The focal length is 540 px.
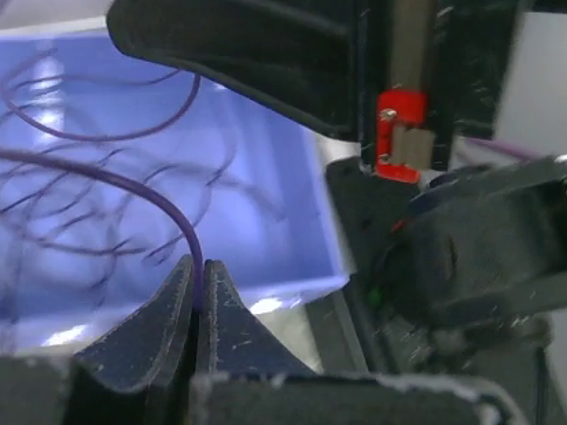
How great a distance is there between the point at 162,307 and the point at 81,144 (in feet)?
0.903

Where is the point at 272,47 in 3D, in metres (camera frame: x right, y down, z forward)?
(-0.003, -0.038, 0.122)

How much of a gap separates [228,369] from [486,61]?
0.191 ft

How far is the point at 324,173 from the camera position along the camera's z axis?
38.9 centimetres

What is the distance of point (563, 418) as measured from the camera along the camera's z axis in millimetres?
384

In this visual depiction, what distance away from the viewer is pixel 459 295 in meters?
0.249

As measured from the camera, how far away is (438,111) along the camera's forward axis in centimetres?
9.1

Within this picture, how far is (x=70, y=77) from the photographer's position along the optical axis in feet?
1.098

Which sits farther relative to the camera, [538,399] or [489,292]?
[538,399]

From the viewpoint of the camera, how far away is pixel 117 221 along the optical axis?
0.337 m

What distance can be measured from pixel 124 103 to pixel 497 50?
0.322 m

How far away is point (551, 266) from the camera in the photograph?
24.3 cm

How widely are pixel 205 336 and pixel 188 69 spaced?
74 millimetres

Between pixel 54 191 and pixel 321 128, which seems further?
pixel 54 191

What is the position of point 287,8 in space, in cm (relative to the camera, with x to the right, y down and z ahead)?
(0.1, -4.3, 11.3)

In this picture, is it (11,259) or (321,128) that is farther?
(11,259)

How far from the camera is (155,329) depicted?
0.091 meters
